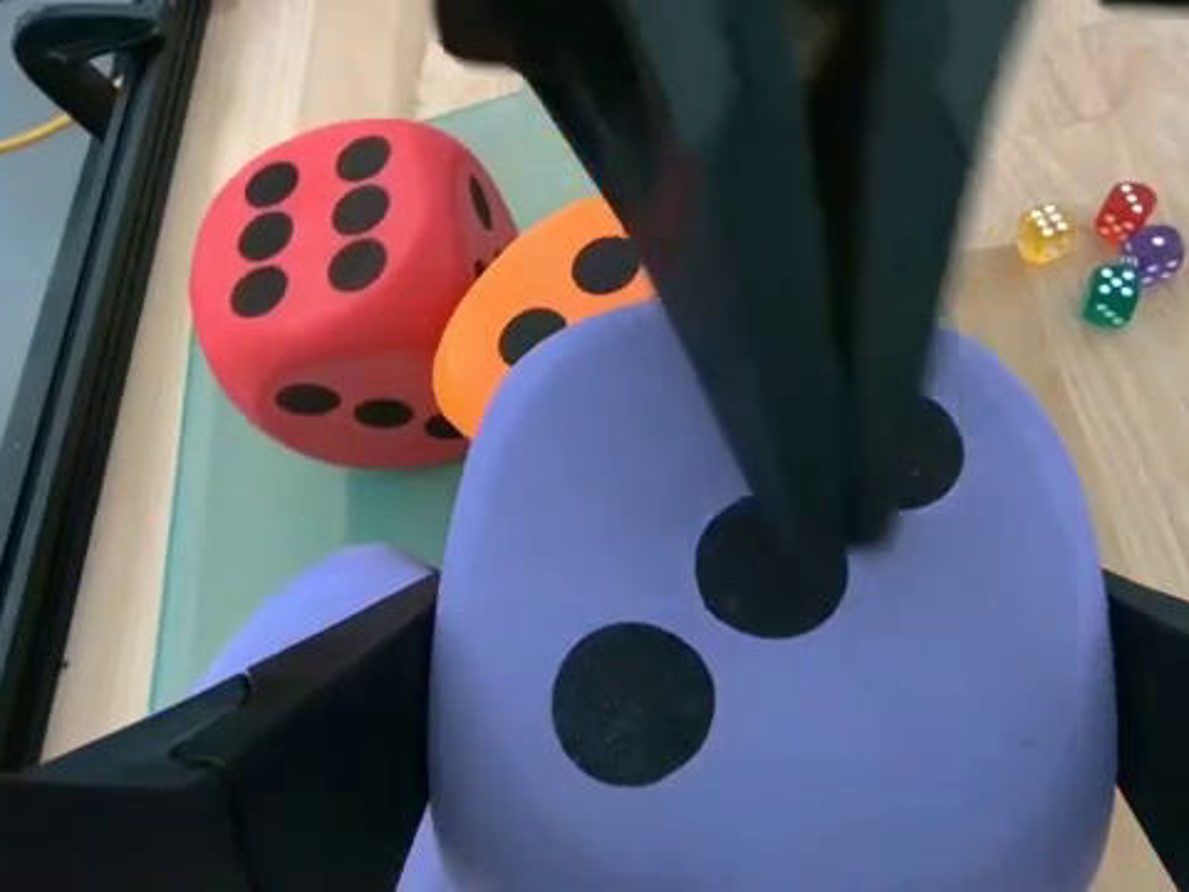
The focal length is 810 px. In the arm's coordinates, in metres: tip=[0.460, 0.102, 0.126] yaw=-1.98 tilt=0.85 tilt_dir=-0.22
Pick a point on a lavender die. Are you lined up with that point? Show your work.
Lavender die: pixel (759, 670)
Spot straight below the gripper: (761, 594)
Error right in the picture: about 0.003 m
Error up in the picture: about -0.016 m
Picture right, in the arm's axes = (cos(yaw), sin(yaw)) = (cos(-1.98), sin(-1.98)) = (-0.398, -0.917)
Picture up, in the arm's axes = (-sin(yaw), cos(yaw)) = (0.917, -0.398)
Move = error right * picture right + error up * picture up = 0.003 * (-0.398, -0.917) + (-0.016) * (0.917, -0.398) = (-0.016, 0.004) m
Goal = tip + move = (0.460, 0.102) + (-0.016, 0.004) = (0.444, 0.106) m
Length of the move = sqrt((-0.016)^2 + 0.004^2) = 0.016 m
Lined up (within 0.02 m)? 0.016 < 0.02, so yes
